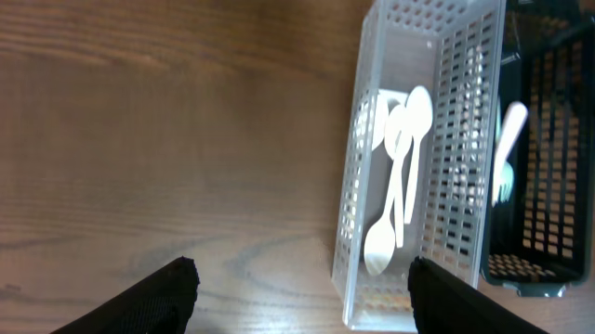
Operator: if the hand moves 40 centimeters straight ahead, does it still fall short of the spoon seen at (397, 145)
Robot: No
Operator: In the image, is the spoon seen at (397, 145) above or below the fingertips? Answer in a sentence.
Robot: In the image, the spoon seen at (397, 145) is above the fingertips.
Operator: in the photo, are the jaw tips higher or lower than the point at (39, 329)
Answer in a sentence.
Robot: The jaw tips are higher in the photo.
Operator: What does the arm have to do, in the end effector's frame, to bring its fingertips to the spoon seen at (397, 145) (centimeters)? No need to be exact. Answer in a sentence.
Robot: The hand-frame displacement from the fingertips to the spoon seen at (397, 145) is 12 centimeters right, 6 centimeters down and 27 centimeters forward.
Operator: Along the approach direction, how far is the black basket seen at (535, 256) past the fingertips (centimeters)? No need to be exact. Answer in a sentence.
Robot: The along-axis distance from the fingertips to the black basket seen at (535, 256) works out to 20 centimeters.
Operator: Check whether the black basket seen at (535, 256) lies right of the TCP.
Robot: Yes
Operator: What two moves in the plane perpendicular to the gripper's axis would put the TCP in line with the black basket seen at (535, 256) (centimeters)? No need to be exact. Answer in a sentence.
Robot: In the end effector's frame, pointing the fingers straight at the black basket seen at (535, 256) calls for a shift of 28 centimeters right and 18 centimeters down.
